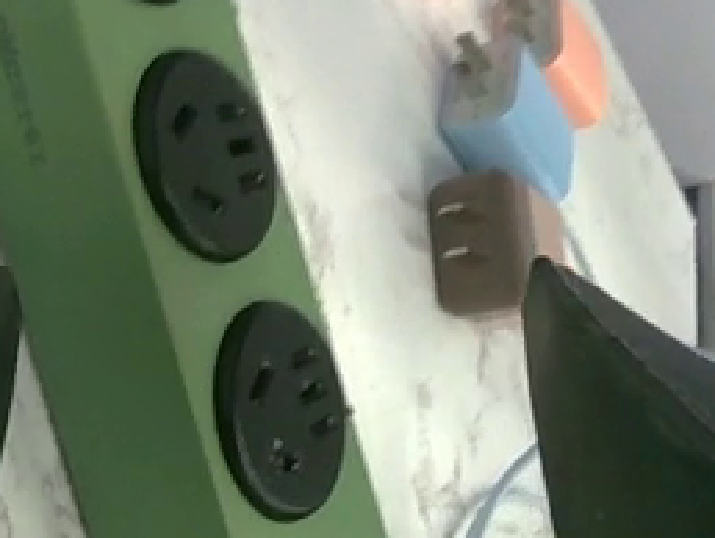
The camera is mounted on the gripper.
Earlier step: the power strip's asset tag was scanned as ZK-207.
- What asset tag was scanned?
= The scanned asset tag was ZK-207.
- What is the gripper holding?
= Nothing that can be seen
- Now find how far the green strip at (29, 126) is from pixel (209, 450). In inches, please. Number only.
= 2.3
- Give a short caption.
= Green power strip beside colourful plug-in chargers
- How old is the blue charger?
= Can't tell from the photo
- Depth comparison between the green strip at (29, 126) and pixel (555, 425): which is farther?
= green strip at (29, 126)
